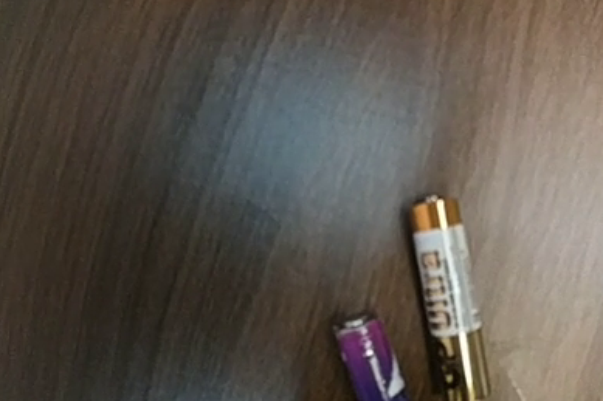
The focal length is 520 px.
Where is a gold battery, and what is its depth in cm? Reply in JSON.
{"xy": [458, 361], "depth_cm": 10.2}
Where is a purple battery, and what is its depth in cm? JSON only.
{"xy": [368, 356], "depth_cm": 10.4}
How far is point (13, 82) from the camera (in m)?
0.12
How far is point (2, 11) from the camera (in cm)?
11.6
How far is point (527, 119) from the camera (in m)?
0.11
